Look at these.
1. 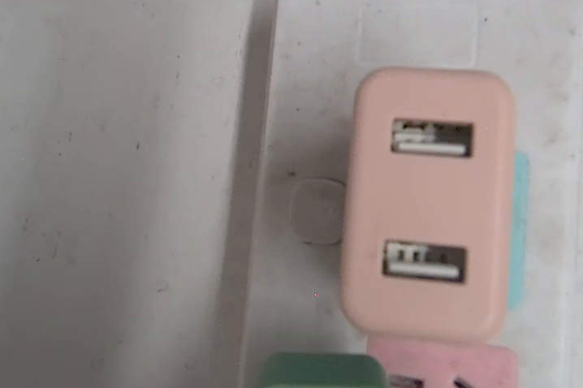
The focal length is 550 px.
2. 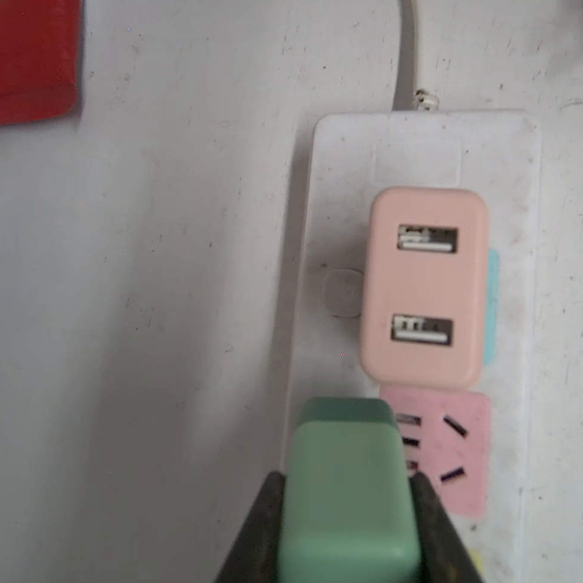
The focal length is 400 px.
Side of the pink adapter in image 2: right.
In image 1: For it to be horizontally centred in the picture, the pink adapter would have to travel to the left.
